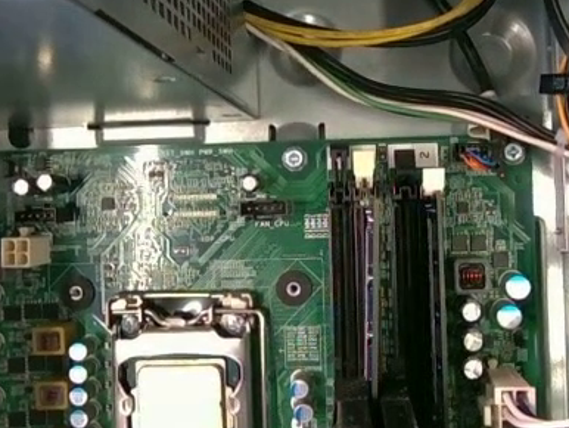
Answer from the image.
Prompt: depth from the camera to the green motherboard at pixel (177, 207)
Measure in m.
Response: About 0.203 meters

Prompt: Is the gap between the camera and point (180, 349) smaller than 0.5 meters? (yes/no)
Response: Yes

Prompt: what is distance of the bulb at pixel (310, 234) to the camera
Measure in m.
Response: This image doesn't seem to have a bulb in it.

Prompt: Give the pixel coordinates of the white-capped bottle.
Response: This photo doesn't show any white-capped bottle.

